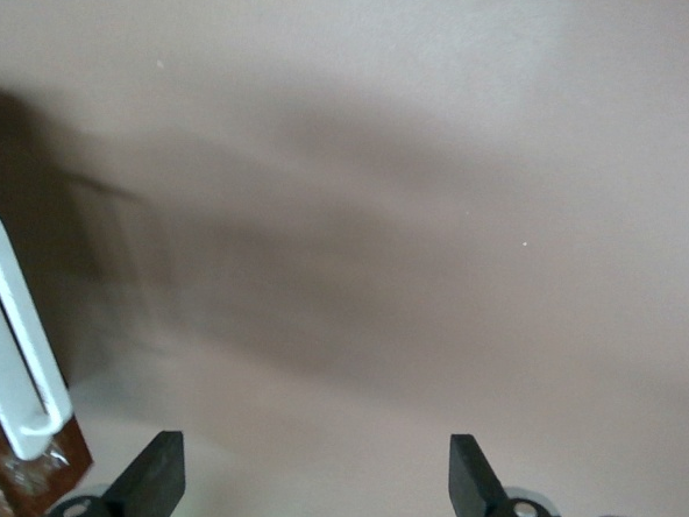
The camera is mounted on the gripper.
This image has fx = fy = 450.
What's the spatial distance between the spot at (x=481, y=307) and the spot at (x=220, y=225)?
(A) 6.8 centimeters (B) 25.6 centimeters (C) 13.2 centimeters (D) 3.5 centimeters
B
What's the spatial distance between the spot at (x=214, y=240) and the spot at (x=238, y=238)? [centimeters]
2.3 centimeters
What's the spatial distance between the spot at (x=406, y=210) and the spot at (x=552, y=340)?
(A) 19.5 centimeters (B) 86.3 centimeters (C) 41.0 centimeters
A
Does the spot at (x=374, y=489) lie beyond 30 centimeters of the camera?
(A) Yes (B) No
A
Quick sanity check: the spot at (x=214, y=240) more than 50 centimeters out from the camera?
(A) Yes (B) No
B
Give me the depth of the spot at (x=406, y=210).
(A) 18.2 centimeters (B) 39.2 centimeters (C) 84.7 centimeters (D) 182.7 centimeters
B
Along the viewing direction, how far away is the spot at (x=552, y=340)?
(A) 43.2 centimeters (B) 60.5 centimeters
A
